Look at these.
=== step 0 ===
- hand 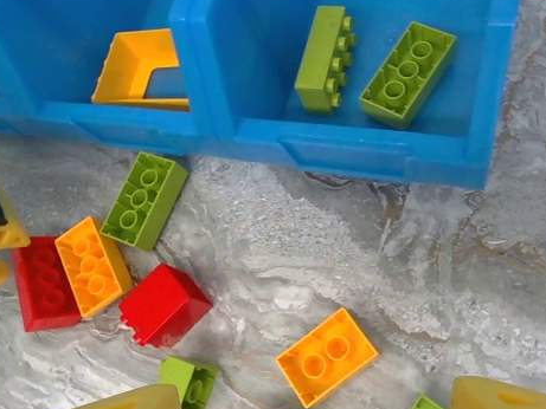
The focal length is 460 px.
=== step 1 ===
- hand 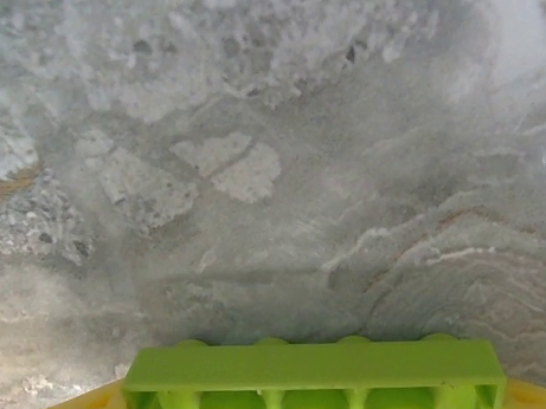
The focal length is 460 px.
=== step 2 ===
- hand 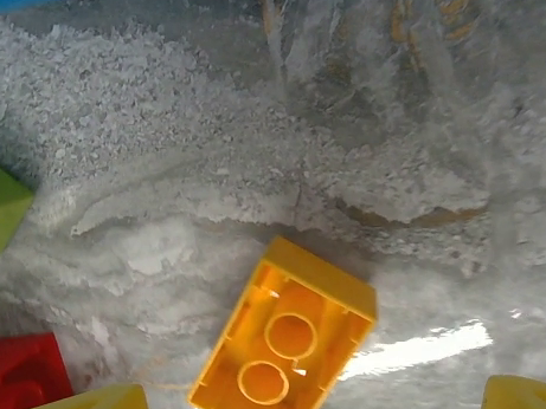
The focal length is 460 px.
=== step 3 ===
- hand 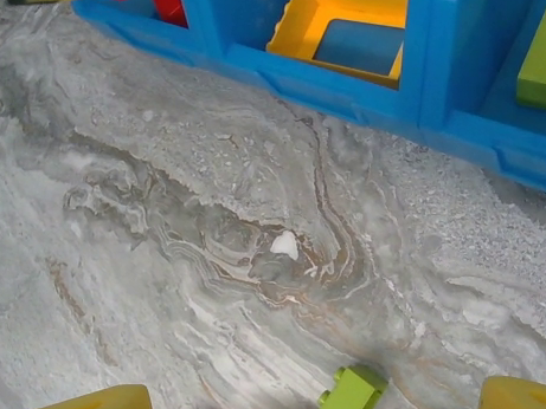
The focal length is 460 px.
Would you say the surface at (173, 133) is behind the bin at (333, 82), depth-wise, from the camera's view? yes
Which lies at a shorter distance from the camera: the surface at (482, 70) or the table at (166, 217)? the surface at (482, 70)
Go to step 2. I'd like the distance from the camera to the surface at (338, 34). 117 mm
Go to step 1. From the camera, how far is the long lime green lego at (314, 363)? 78 mm
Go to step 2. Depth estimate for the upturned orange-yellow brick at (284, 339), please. 116 mm
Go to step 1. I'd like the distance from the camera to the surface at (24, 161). 81 mm
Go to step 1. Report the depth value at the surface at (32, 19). 71 mm
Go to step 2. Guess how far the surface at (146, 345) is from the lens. 148 mm
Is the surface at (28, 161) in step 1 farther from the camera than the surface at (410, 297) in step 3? no
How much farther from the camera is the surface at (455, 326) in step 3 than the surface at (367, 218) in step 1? 178 mm
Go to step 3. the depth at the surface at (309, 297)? 298 mm
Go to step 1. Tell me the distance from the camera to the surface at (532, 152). 67 mm
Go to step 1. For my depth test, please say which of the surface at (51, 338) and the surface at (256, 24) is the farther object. the surface at (51, 338)
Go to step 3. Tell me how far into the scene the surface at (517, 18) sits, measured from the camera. 260 mm
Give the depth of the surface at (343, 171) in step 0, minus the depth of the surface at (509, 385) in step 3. 197 mm
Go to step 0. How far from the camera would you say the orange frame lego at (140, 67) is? 382 mm
